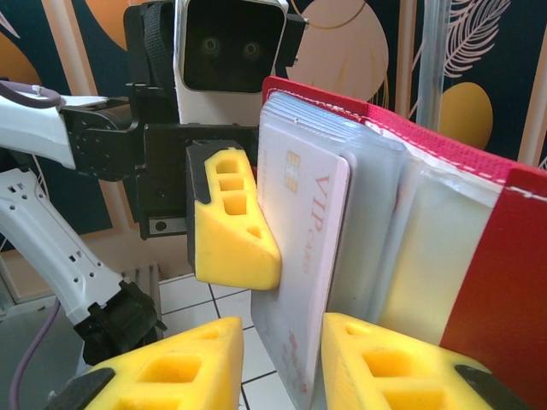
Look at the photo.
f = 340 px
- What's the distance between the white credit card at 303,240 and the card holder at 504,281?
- 2.0 inches
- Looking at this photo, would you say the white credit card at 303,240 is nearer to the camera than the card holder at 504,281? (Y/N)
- N
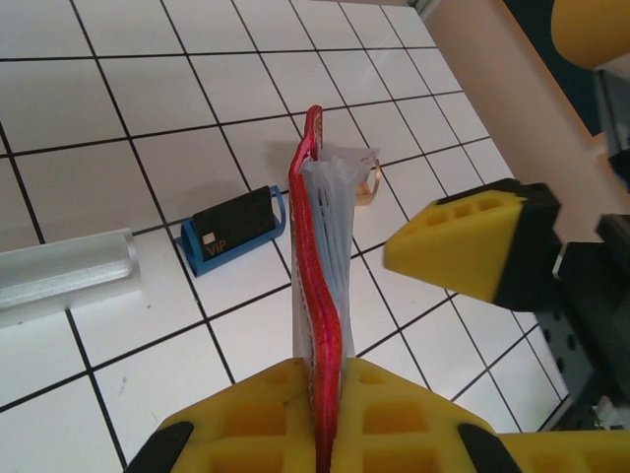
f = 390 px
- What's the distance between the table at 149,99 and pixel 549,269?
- 16.1 inches
